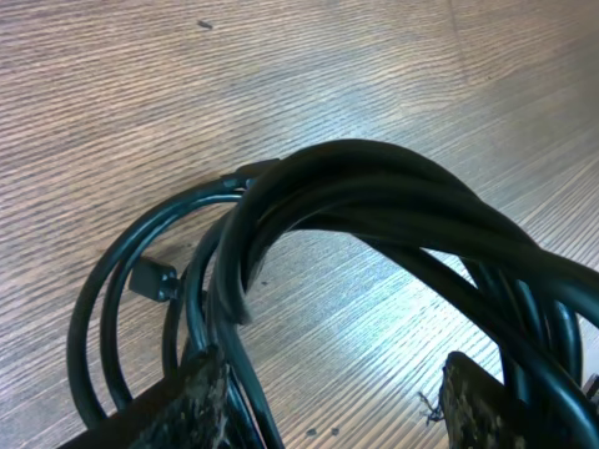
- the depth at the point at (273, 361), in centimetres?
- 22.3 centimetres.
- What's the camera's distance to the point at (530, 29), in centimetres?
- 32.9 centimetres.
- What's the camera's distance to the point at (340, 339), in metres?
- 0.243 metres.
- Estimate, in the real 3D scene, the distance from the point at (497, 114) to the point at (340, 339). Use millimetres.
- 218 millimetres.
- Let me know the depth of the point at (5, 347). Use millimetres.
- 168 millimetres.
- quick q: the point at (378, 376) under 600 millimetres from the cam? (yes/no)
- Yes.
